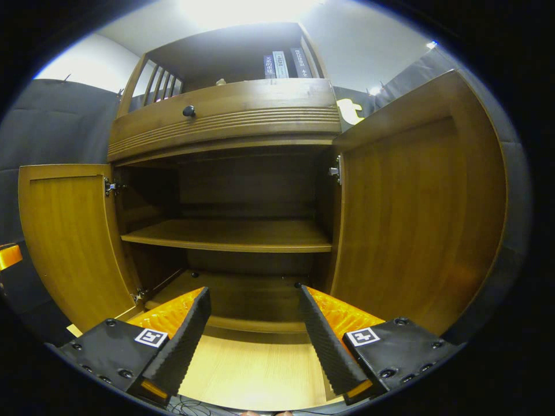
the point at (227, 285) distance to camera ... 66.3 centimetres
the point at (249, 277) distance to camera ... 73.9 centimetres
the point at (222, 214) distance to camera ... 70.3 centimetres
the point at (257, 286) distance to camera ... 66.4 centimetres
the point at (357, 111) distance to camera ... 90.9 centimetres
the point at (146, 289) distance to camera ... 46.2 centimetres
